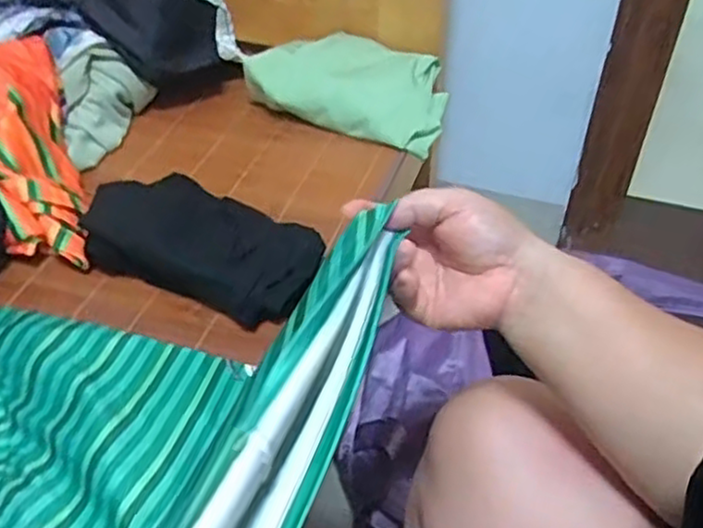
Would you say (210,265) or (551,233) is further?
(551,233)

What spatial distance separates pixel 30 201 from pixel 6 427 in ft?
0.691

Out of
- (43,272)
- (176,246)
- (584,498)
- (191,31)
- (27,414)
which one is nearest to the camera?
(584,498)

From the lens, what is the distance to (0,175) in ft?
2.175

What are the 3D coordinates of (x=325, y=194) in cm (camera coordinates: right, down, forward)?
(-2.6, -6.9, 72.8)

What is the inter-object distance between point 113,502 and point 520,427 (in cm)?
27.7

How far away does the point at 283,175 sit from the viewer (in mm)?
758

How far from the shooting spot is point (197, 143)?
815 mm

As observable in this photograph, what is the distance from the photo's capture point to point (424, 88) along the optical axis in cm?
83.1

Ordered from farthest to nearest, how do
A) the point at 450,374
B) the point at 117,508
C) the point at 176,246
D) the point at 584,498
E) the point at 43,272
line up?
the point at 450,374 > the point at 43,272 > the point at 176,246 > the point at 117,508 > the point at 584,498

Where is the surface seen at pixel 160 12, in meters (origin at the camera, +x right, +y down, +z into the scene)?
(-0.205, -0.270, 0.795)

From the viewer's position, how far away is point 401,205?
17.09 inches

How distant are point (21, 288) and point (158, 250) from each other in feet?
0.500

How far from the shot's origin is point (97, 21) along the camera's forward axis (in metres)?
0.813

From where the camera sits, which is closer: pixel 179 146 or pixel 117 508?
pixel 117 508

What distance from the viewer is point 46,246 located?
0.679 metres

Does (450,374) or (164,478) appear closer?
(164,478)

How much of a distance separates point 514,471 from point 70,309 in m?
0.414

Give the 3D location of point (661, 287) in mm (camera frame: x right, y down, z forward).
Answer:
(393, 30, 905)

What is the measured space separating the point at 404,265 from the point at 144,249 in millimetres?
287

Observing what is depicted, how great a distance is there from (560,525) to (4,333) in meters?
0.451

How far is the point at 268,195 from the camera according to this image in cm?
74.4

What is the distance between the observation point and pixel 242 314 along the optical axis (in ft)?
2.040
